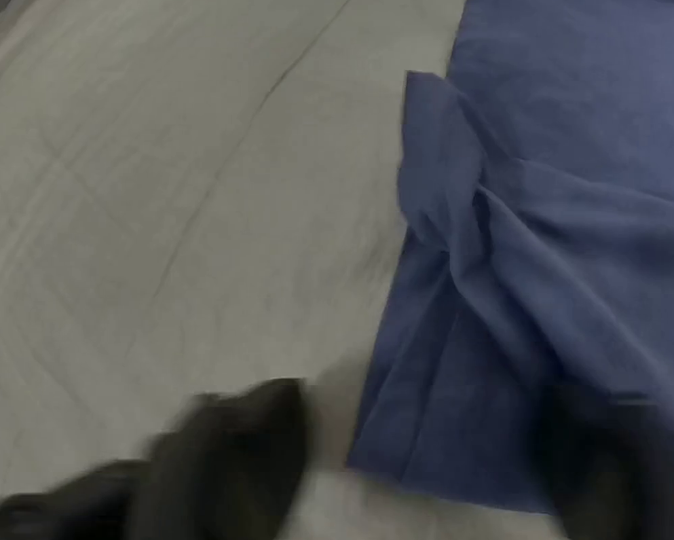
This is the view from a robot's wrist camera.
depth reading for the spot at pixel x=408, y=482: 10.8 cm
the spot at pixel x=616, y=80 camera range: 14.6 cm
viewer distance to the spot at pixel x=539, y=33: 16.3 cm
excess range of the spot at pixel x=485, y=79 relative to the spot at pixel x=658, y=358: 3.9 cm
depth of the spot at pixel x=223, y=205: 15.2 cm
